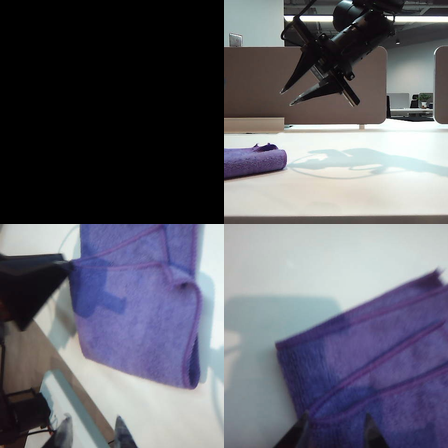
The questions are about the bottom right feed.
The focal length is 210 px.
**Question:** How far is the cloth at pixel x=400, y=364 laterally from where the fingertips are?
**Answer:** right 40 millimetres

**Question:** Along the gripper's forward direction, how far do the fingertips have left to the cloth at pixel x=400, y=364?
**Answer:** 63 millimetres

